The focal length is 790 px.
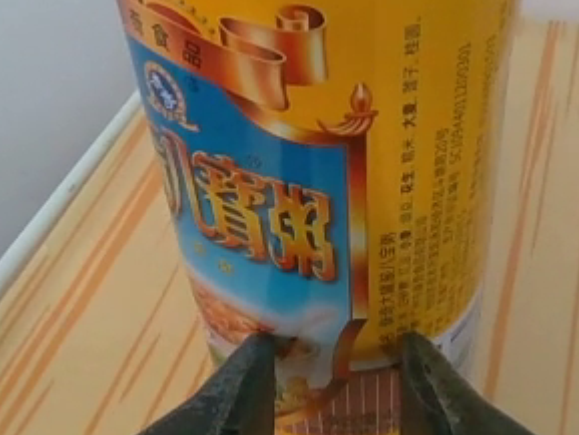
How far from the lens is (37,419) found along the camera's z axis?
0.637 feet

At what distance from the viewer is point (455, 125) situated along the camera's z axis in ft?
0.377

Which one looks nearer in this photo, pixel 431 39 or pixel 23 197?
pixel 431 39

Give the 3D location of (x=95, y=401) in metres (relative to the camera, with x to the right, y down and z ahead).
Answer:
(-0.048, 0.046, 0.196)

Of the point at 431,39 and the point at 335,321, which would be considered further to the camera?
the point at 335,321

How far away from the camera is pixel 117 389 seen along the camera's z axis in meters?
0.199

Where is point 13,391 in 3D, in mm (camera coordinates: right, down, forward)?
(-70, 44, 201)

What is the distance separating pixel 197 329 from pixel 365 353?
0.078 m

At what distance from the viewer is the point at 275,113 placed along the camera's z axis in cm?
10.5

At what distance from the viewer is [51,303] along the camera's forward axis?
8.66 inches

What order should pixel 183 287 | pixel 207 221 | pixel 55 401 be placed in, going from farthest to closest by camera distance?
pixel 183 287
pixel 55 401
pixel 207 221

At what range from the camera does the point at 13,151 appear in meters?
0.629

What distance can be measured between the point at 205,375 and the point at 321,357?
6.6cm

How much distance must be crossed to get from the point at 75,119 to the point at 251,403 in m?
0.591

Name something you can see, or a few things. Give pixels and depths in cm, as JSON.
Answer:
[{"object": "can", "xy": [319, 85], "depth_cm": 10.1}]

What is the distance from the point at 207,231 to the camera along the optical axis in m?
0.128

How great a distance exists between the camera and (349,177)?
11.3 centimetres

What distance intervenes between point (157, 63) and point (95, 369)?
117mm
